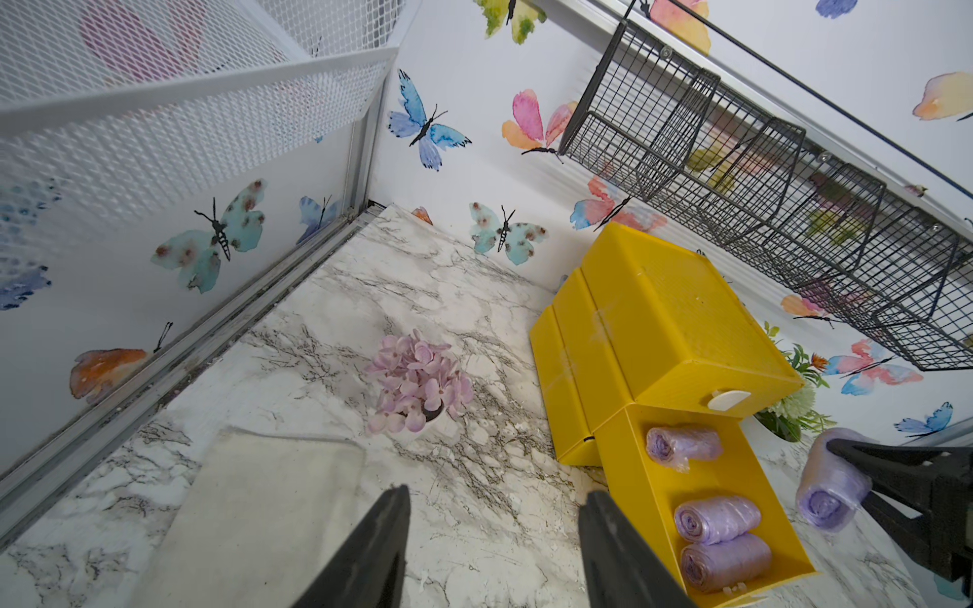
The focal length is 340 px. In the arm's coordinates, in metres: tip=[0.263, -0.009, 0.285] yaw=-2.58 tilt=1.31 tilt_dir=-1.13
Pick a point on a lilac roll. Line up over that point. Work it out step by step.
Lilac roll: at (714, 520)
Where the gripper would land: below the picture
Gap right in the picture ≈ 0.317 m
Gap up in the picture ≈ 0.077 m
Picture right, in the arm's axes = (cos(yaw), sin(yaw)) = (cos(-2.58), sin(-2.58)) = (-0.846, -0.533)
Picture up, in the arm's axes = (-sin(yaw), cos(yaw)) = (0.533, -0.846)
Move = gap right × picture right + gap up × picture up = 0.317 × (-0.846, -0.533) + 0.077 × (0.533, -0.846) = (-0.227, -0.234) m
Target = tip + move = (0.263, -0.009) + (-0.227, -0.234) = (0.036, -0.243) m
Distance to move = √((-0.227)² + (-0.234)²) = 0.326 m
Lined up before moving (within 0.02 m)? 0.326 ≥ 0.02, so no
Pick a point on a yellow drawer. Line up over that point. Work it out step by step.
Yellow drawer: at (690, 345)
Where the gripper would land: below the picture
Gap right in the picture ≈ 0.219 m
Gap up in the picture ≈ 0.170 m
Picture right, in the arm's axes = (cos(yaw), sin(yaw)) = (cos(-2.58), sin(-2.58)) = (-0.846, -0.533)
Picture up, in the arm's axes = (-sin(yaw), cos(yaw)) = (0.533, -0.846)
Move = gap right × picture right + gap up × picture up = 0.219 × (-0.846, -0.533) + 0.170 × (0.533, -0.846) = (-0.095, -0.261) m
Target = tip + move = (0.263, -0.009) + (-0.095, -0.261) = (0.168, -0.270) m
Distance to move = √((-0.095)² + (-0.261)²) = 0.278 m
Lined up before moving (within 0.02 m)? 0.278 ≥ 0.02, so no
